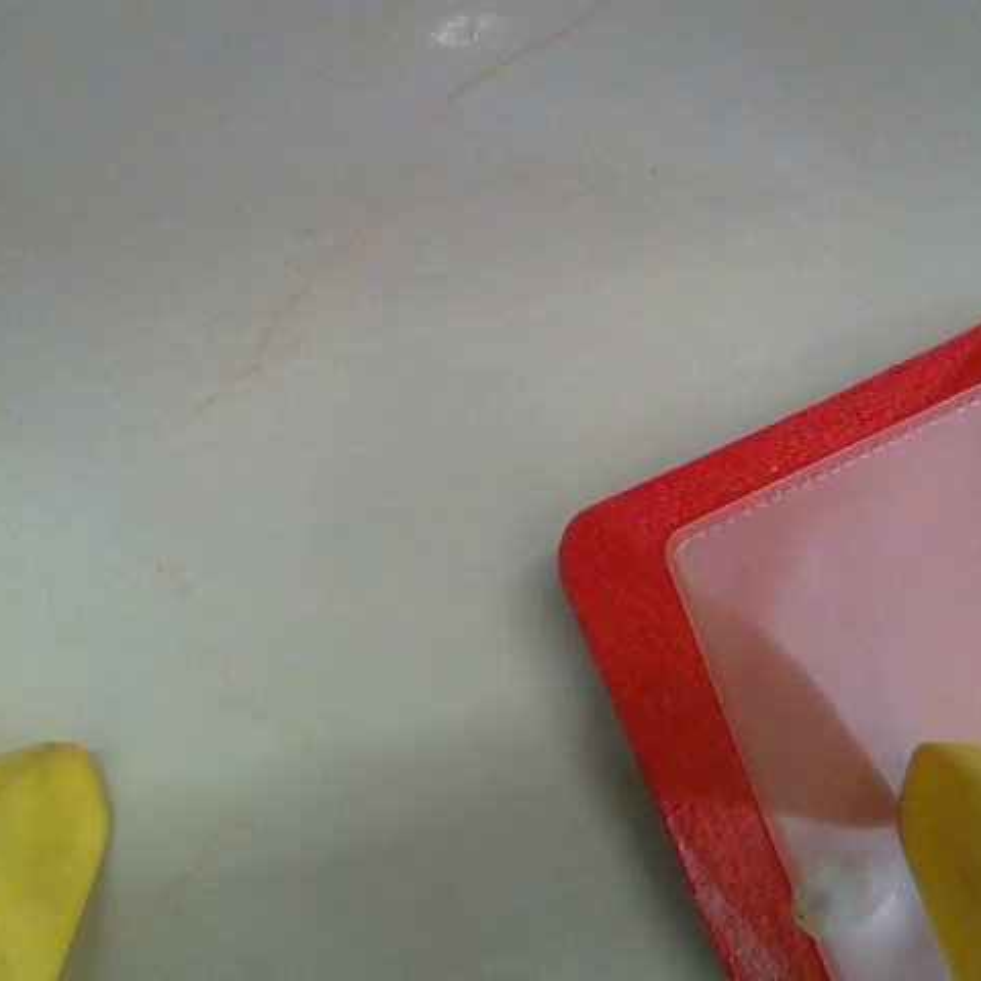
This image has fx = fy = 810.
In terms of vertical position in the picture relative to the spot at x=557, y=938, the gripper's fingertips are further up.
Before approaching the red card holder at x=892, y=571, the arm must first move 5.0 cm to the right and 1.9 cm up.
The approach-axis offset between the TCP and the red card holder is 1.7 cm.
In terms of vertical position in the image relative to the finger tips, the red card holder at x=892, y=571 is further up.
